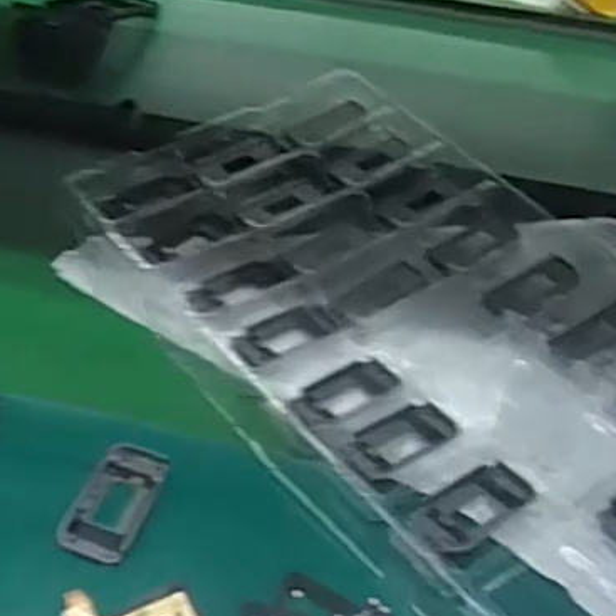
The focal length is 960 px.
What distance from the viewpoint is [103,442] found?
565 mm

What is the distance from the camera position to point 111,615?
0.495m

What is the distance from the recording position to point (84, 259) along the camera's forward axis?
70.2 cm

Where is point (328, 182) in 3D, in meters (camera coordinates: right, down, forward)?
(0.016, -0.104, 0.791)

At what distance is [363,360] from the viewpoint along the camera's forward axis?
24.89 inches

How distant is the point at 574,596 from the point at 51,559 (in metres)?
0.283

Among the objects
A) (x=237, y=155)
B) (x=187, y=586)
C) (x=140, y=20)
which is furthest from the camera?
(x=140, y=20)

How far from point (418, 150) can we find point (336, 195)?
87 millimetres

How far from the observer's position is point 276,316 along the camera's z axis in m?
0.663

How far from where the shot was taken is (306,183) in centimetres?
80.4

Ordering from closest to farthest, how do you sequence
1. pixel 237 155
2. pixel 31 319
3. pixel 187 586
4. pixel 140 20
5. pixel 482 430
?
pixel 187 586 < pixel 482 430 < pixel 31 319 < pixel 237 155 < pixel 140 20

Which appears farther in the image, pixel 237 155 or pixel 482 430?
pixel 237 155

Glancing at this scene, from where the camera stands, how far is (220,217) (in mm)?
732

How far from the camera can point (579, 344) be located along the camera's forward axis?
26.67 inches

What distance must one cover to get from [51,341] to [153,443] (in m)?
0.146

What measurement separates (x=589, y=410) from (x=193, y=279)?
28.0 centimetres

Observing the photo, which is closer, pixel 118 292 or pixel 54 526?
pixel 54 526

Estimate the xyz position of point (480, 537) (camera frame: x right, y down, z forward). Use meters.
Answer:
(0.095, 0.127, 0.537)

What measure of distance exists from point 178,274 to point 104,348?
7.4 cm

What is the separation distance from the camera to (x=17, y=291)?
26.64 inches

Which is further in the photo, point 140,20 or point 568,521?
point 140,20

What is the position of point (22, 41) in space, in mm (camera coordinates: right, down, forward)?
(-287, -268, 944)

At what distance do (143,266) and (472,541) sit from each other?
11.53 inches
